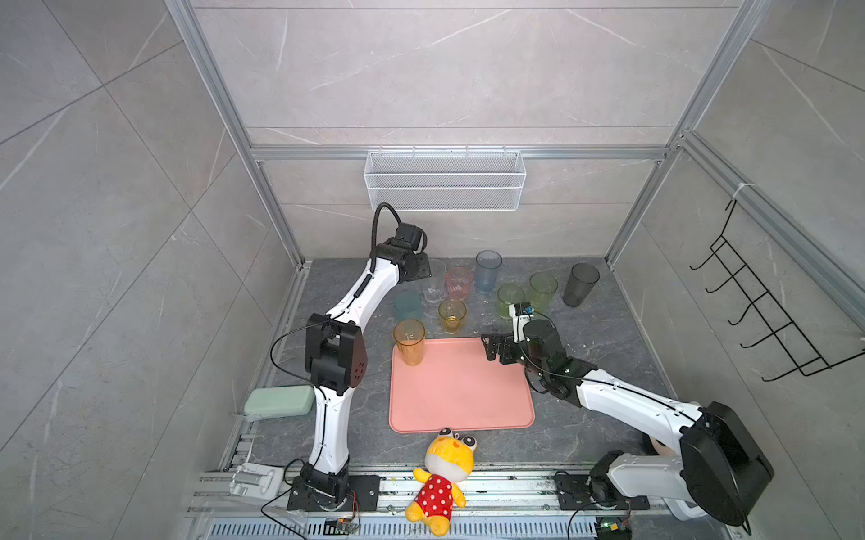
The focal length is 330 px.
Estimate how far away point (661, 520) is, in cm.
72.0
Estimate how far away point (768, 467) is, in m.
0.43
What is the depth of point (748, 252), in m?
0.74
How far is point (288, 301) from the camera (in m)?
1.16
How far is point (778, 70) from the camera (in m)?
0.66
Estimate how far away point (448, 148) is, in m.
0.91
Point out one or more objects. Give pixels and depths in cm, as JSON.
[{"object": "pink plastic tray", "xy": [453, 380], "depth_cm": 92.7}, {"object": "blue tall glass", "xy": [488, 265], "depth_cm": 103.4}, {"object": "clear glass", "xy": [432, 295], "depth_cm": 109.4}, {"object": "dark grey glass", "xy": [584, 276], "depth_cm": 100.5}, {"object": "black wire hook rack", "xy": [808, 361], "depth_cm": 59.5}, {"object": "short amber glass", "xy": [451, 312], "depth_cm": 104.7}]
